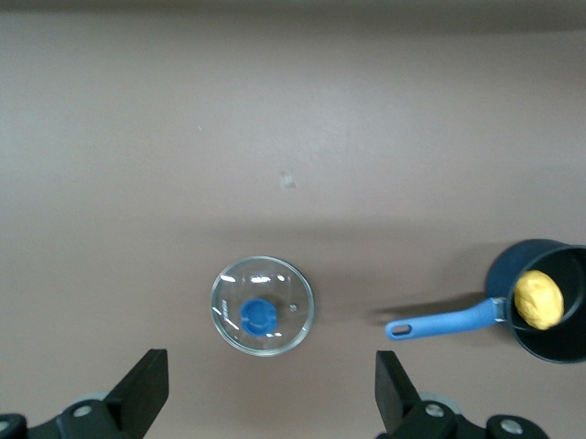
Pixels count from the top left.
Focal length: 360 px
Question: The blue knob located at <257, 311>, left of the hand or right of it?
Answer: Left

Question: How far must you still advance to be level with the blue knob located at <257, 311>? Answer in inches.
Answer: About 14 in

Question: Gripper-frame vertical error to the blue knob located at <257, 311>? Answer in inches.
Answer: Down: 4 in

